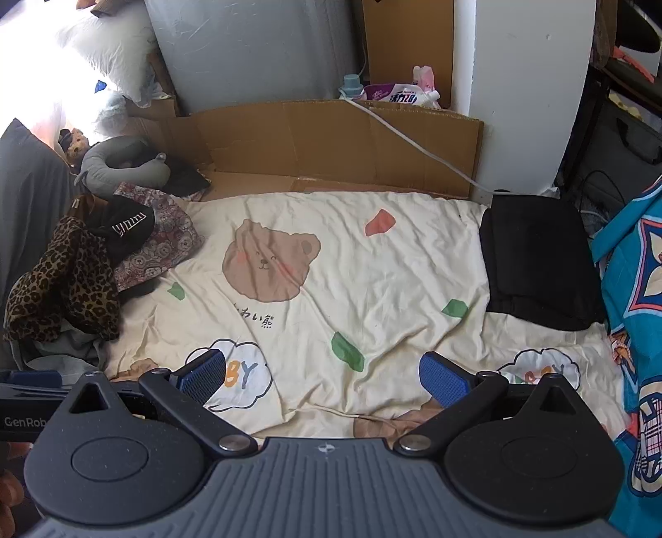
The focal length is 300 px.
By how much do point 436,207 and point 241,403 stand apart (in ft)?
1.766

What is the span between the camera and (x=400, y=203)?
65.0cm

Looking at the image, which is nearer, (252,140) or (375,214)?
(375,214)

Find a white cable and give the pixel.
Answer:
[390,127]

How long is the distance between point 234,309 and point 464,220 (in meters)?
0.496

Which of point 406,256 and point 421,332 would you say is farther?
point 406,256

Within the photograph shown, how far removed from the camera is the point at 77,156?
63.1cm

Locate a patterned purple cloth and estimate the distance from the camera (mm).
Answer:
(161, 248), 626 mm

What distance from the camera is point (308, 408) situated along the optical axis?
431 mm

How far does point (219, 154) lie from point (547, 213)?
2.879 feet

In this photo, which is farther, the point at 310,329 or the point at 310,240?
the point at 310,240

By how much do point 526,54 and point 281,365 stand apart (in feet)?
2.308

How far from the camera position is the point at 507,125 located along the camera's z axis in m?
0.484

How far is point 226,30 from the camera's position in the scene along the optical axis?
19.93 inches

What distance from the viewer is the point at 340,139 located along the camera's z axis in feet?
2.145

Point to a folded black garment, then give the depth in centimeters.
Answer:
[538, 260], 48.1 centimeters

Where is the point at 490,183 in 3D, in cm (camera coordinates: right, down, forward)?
(37.0, -22.1, 60.7)

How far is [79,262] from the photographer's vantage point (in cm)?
50.1

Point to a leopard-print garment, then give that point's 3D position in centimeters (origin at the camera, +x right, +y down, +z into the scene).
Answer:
(62, 281), at (-56.2, 0.2, 47.5)

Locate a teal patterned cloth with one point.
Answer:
[633,299]

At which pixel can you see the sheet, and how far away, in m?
(393, 273), 0.562 m

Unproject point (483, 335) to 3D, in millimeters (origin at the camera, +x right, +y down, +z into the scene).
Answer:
(257, 91, 461)

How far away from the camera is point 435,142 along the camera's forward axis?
0.556 meters
